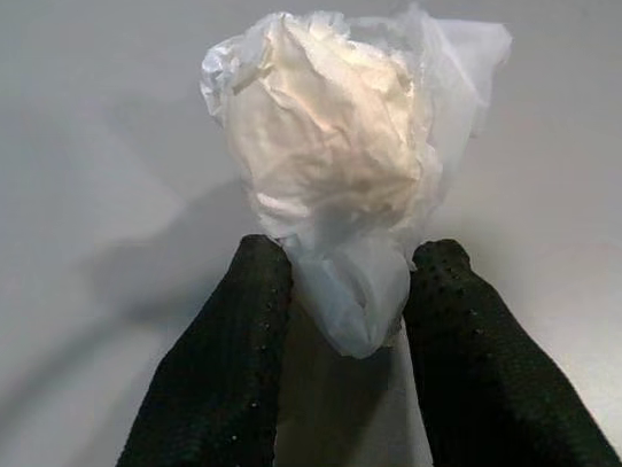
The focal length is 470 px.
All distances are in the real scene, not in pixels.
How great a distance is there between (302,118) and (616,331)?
0.096 metres

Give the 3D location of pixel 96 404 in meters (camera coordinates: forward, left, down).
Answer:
(0.110, 0.050, 0.040)

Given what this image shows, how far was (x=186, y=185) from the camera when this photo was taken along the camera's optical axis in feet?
0.453

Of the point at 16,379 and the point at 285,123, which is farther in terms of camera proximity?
the point at 16,379

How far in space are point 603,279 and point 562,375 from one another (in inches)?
2.93

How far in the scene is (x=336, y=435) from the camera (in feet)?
0.331

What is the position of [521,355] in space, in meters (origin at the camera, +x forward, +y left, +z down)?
(0.064, -0.029, 0.017)

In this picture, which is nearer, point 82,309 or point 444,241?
point 444,241

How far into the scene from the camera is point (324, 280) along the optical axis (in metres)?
0.087

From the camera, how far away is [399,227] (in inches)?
3.40

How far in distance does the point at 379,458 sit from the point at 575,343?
2.25 inches

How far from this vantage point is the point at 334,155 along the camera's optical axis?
0.083 meters

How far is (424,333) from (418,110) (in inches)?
1.60

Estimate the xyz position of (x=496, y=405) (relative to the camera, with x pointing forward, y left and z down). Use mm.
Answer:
(61, -24, 23)

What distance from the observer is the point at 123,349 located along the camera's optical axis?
4.58 inches

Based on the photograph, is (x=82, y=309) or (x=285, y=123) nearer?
(x=285, y=123)

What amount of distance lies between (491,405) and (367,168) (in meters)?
0.042

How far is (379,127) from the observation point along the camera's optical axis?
0.268 ft

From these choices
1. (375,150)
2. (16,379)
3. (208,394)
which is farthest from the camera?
(16,379)

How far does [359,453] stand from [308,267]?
4.3 cm

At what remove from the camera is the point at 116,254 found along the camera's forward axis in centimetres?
12.9

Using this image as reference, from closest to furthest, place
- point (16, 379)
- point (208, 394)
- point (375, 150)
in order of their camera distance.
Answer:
point (208, 394) → point (375, 150) → point (16, 379)

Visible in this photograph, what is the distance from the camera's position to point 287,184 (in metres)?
0.087
